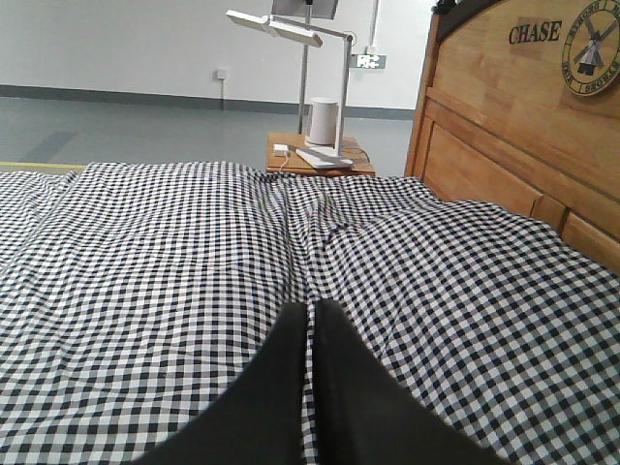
Camera distance of the white lamp seen at (282,26)?
Looks like 1.463 metres.
Tell me how much more distant the white cylinder seen at (324,119) is than the point at (280,381).
1.859 metres more distance.
Could you check if the point at (360,345) is closer to the camera than 0.05 metres? Return a boolean.
false
Which sits closer to the camera, the point at (353,283) or the point at (294,175), in this frame?
It looks like the point at (353,283) is nearer.
